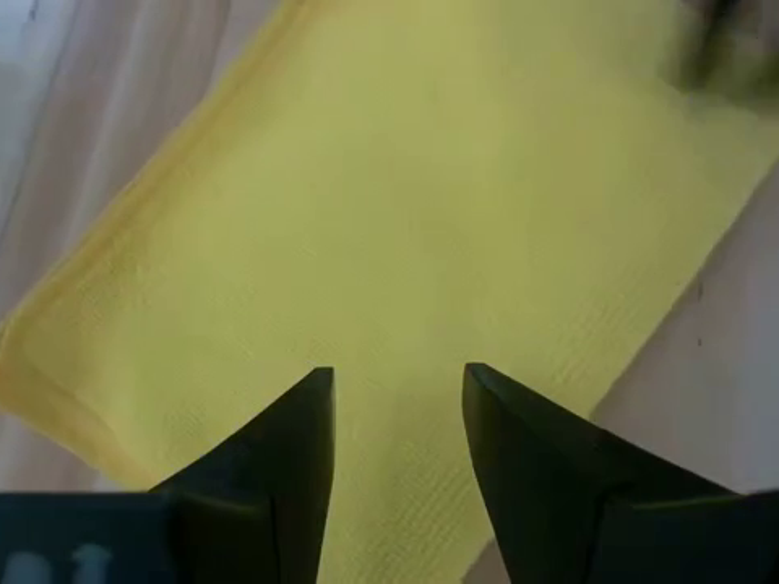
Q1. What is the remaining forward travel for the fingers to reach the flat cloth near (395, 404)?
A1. Close to 33 millimeters.

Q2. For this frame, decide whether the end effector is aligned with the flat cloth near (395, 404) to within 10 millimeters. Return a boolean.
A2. false

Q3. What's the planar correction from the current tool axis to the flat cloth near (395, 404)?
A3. Shift 3 millimeters to the right and 24 millimeters down.

